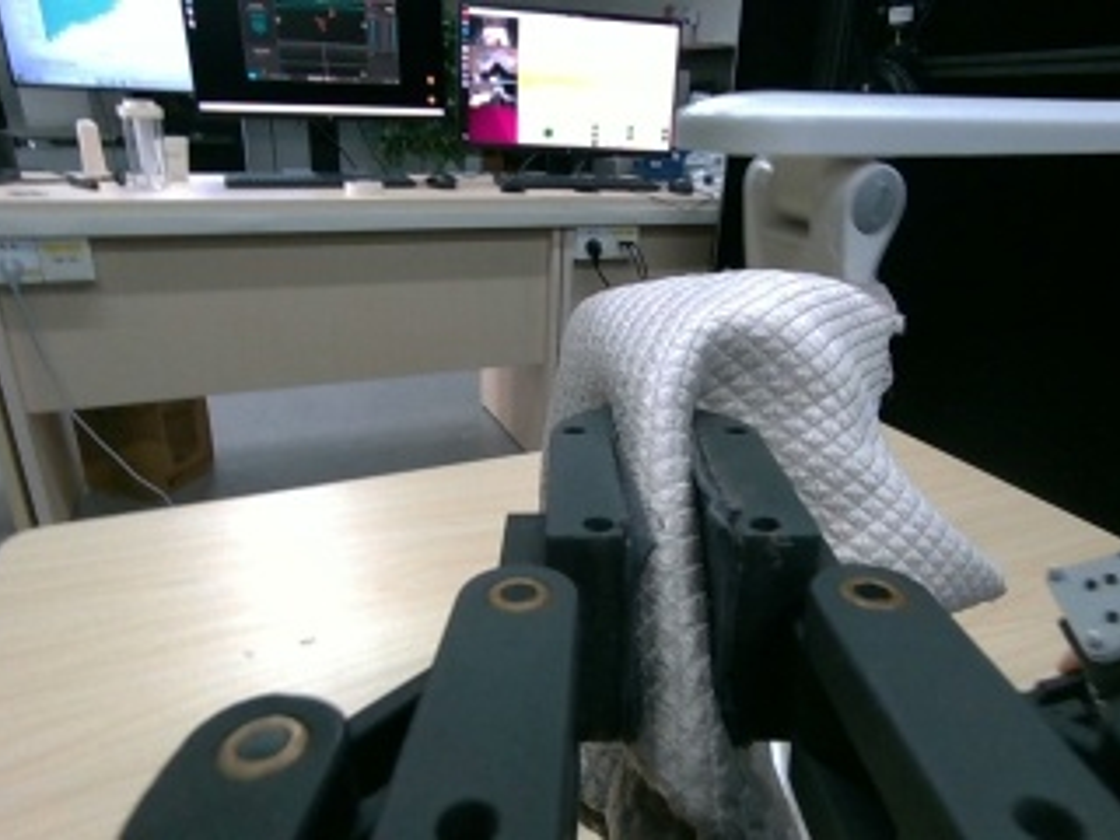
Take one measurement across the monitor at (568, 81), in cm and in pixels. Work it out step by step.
Real size ≈ 59.4 cm
Opposite edges: (459, 74), (672, 88)
Size in pixels = √((672 − 459)² + (88 − 74)²) = 213 px
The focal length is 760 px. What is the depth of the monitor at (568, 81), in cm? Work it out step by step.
Depth = focal length × real size ÷ size in pixels = 760 × 59.4 ÷ 213 = 211.9 cm
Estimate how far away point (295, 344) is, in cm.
171.7
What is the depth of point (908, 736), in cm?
5.3
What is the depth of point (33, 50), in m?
3.626
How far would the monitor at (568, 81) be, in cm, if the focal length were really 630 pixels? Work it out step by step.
Depth = focal length × real size ÷ size in pixels = 630 × 59.4 ÷ 213 = 175.7 cm
